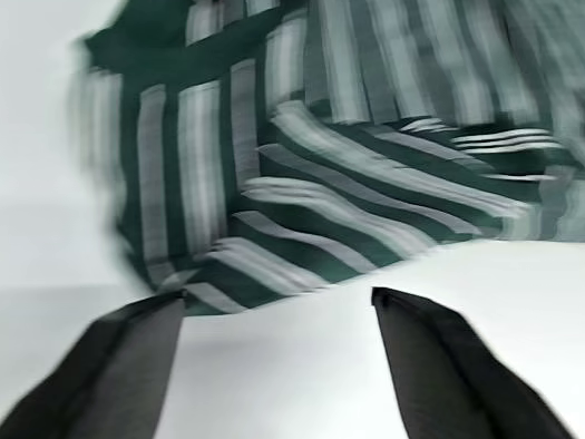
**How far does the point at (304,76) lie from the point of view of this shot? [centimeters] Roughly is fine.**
18

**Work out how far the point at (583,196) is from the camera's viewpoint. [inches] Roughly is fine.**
7

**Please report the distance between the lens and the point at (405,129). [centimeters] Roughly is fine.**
18

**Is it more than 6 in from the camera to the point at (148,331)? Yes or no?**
No.

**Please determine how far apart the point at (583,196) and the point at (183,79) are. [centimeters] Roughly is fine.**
21

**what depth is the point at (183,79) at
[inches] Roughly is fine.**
7

